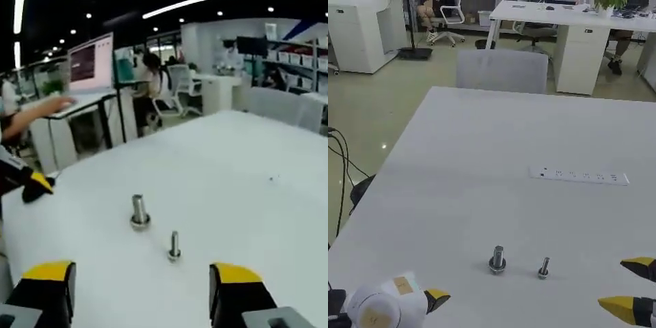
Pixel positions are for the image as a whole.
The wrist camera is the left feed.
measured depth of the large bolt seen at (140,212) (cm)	34.2
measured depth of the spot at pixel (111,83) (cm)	70.9
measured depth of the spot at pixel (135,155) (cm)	63.3
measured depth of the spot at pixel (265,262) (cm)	26.6
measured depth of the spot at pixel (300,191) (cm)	41.3
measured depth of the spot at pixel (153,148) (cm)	67.1
